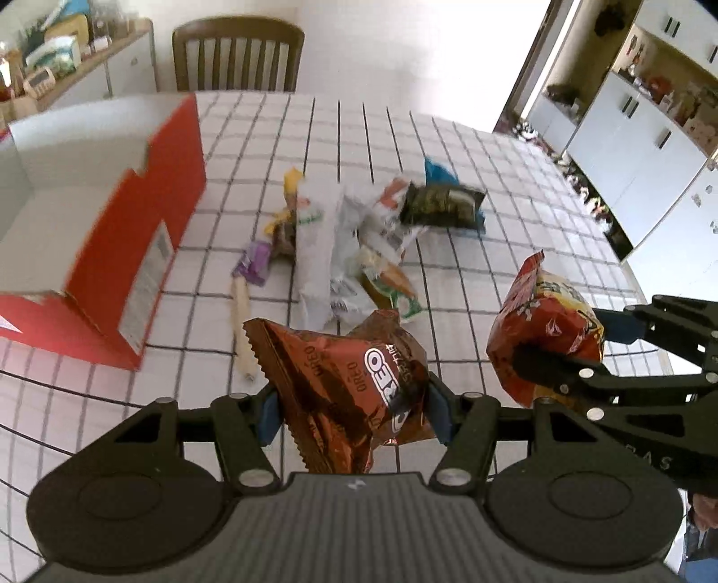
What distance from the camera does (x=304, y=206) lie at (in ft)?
0.785

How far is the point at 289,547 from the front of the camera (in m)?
0.041

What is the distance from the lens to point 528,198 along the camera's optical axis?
0.397 metres

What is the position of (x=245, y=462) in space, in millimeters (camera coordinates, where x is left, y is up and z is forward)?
(24, -35, 64)

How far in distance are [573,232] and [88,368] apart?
0.548 metres

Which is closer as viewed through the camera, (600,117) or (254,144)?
(254,144)

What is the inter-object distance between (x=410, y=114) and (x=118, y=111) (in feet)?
1.327

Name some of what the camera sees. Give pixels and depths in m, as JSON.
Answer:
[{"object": "brown Oreo packet", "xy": [346, 381], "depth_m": 0.112}, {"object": "dark green packet", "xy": [442, 206], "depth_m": 0.257}, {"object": "red box", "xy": [139, 251], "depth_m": 0.183}]

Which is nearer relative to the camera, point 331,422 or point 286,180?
point 331,422

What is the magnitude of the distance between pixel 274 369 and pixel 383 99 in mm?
1139

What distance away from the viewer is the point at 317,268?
0.214 metres

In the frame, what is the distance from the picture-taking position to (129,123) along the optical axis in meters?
0.189

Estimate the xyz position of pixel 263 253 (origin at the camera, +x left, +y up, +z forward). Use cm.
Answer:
(7.2, 3.6, 25.6)

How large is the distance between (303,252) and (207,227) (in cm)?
11.0

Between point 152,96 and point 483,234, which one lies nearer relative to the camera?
point 152,96

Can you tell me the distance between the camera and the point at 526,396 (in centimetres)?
15.6

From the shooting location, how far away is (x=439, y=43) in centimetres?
81.5

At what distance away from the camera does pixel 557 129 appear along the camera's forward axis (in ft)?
6.549
